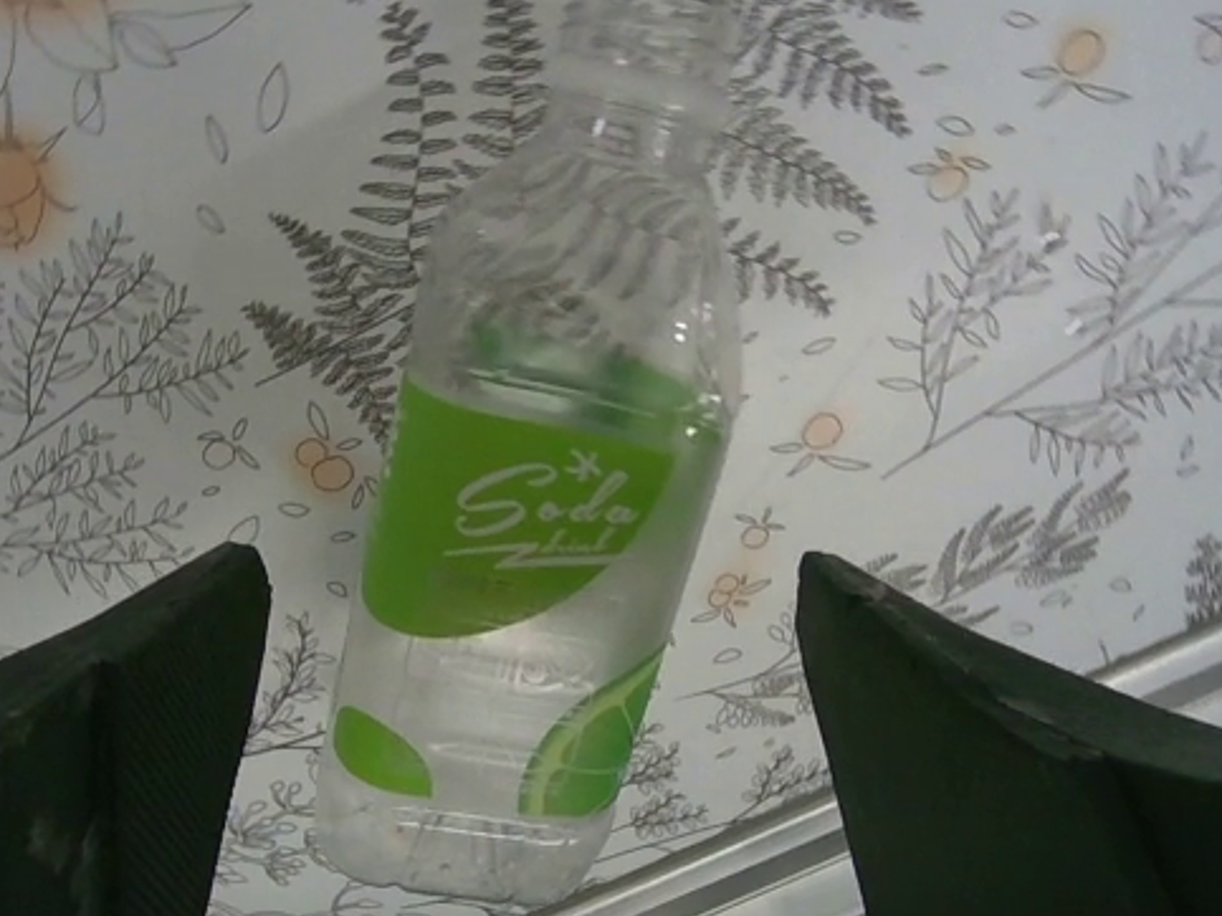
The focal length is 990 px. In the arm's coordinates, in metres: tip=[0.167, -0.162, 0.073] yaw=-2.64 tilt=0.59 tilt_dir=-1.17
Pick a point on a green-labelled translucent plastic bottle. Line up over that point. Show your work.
Green-labelled translucent plastic bottle: pixel (530, 517)
Where the gripper would land: (524, 547)
Gap right in the image ≈ 0.001 m
Gap up in the image ≈ 0.005 m
Image right, in the arm's axes = (cos(yaw), sin(yaw)) = (cos(-2.64), sin(-2.64)) = (-0.877, -0.481)
Image up, in the arm's axes = (-sin(yaw), cos(yaw)) = (0.481, -0.877)
Move = gap right × image right + gap up × image up = 0.001 × (-0.877, -0.481) + 0.005 × (0.481, -0.877) = (0.002, -0.005) m
Target = tip + move = (0.167, -0.162) + (0.002, -0.005) = (0.169, -0.167) m
Length of the move = √(0.002² + (-0.005)²) = 0.005 m
Already lined up (within 0.02 m)? 0.005 < 0.02, so yes
